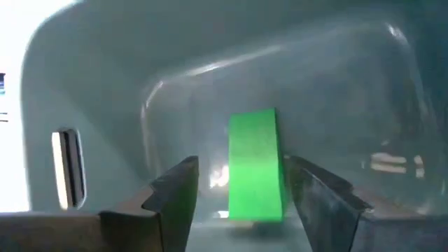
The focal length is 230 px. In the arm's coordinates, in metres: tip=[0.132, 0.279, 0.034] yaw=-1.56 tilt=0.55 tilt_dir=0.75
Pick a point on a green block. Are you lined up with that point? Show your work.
Green block: pixel (255, 164)
Where the gripper would land: (257, 163)
Offset right in the image ≈ -0.001 m
Offset up in the image ≈ 0.000 m
Image right, in the arm's axes = (cos(yaw), sin(yaw)) = (cos(-1.56), sin(-1.56)) = (0.011, -1.000)
Image up, in the arm's axes = (-sin(yaw), cos(yaw)) = (1.000, 0.011)
Move = offset right × image right + offset up × image up = -0.001 × (0.011, -1.000) + 0.000 × (1.000, 0.011) = (0.000, 0.001) m
Target = tip + move = (0.132, 0.279) + (0.000, 0.001) = (0.132, 0.280) m
Distance to move = √(0.000² + 0.001²) = 0.001 m
Lined up (within 0.02 m)? 0.001 < 0.02, so yes
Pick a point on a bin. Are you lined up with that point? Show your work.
Bin: pixel (316, 83)
Where the gripper would land: (257, 163)
Offset right in the image ≈ 0.032 m
Offset up in the image ≈ 0.047 m
Image right, in the arm's axes = (cos(yaw), sin(yaw)) = (cos(-1.56), sin(-1.56)) = (0.011, -1.000)
Image up, in the arm's axes = (-sin(yaw), cos(yaw)) = (1.000, 0.011)
Move = offset right × image right + offset up × image up = 0.032 × (0.011, -1.000) + 0.047 × (1.000, 0.011) = (0.047, -0.031) m
Target = tip + move = (0.132, 0.279) + (0.047, -0.031) = (0.179, 0.248) m
Distance to move = √(0.047² + (-0.031)²) = 0.056 m
Lined up (within 0.02 m)? 0.056 ≥ 0.02, so no
